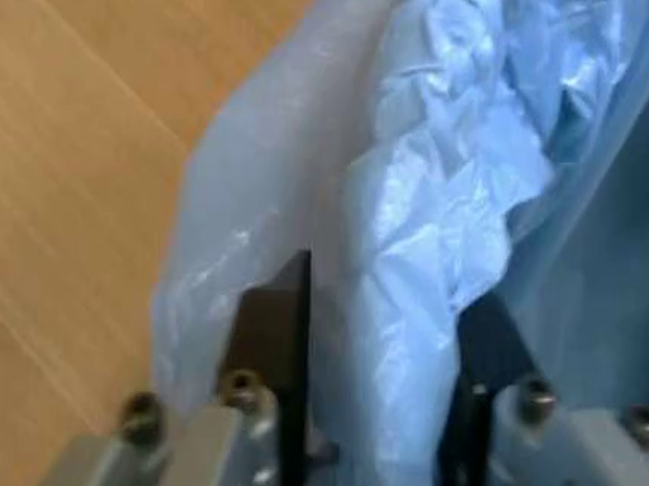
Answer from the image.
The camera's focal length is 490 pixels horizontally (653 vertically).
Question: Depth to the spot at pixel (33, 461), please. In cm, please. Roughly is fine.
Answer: Roughly 27 cm

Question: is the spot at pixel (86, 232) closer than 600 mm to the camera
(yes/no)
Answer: Yes

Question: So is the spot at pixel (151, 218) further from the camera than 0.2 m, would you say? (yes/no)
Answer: Yes

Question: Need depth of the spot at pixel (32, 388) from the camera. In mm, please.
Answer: Roughly 277 mm

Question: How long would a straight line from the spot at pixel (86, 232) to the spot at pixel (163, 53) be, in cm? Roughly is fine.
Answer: Roughly 10 cm

